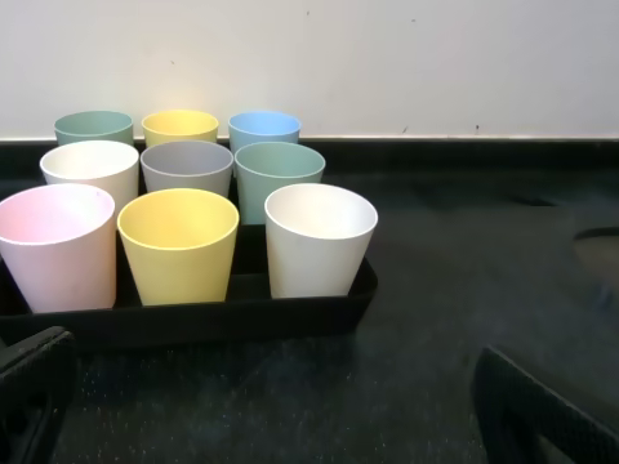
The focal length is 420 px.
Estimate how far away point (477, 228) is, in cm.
43.6
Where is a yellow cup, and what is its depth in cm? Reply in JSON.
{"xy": [177, 221], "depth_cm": 30.3}
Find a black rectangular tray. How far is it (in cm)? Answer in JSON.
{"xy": [254, 316], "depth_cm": 27.6}
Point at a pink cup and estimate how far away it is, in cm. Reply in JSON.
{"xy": [50, 227], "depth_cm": 28.5}
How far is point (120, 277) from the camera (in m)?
0.327
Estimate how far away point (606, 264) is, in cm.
39.5
